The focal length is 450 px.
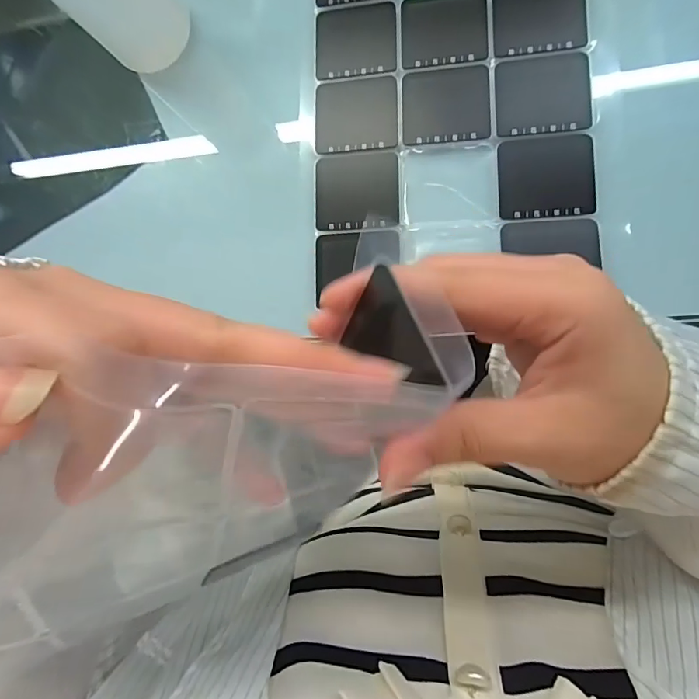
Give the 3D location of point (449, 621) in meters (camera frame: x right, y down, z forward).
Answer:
(0.048, 0.125, 0.217)

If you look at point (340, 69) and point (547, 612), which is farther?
point (340, 69)

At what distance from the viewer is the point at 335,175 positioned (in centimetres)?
29.5

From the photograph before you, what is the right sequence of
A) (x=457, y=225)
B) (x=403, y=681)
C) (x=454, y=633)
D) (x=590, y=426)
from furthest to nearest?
(x=457, y=225), (x=454, y=633), (x=403, y=681), (x=590, y=426)

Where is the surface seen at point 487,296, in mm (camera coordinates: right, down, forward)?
(44, -18, 140)

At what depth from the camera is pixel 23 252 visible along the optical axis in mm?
343

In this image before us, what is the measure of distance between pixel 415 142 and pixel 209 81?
0.247 metres

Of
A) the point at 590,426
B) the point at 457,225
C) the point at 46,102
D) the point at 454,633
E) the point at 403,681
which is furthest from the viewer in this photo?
the point at 46,102

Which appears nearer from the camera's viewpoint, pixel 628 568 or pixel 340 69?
pixel 628 568

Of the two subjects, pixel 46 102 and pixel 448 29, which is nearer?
pixel 448 29

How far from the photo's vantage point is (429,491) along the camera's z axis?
30.8cm

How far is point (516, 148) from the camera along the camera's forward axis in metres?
0.269

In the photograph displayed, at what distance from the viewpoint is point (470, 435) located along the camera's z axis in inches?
5.38

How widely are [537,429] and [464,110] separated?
0.225 m

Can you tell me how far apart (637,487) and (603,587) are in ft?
0.333

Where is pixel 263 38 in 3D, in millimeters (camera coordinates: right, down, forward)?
(-80, -299, 411)

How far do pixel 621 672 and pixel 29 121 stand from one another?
1916 millimetres

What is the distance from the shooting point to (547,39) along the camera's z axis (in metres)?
0.265

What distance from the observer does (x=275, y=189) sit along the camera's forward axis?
0.492 m

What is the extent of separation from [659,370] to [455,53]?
0.803ft

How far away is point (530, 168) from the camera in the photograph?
26.8 centimetres

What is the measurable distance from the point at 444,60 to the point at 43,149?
1.697 m

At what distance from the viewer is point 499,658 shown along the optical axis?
0.665 ft
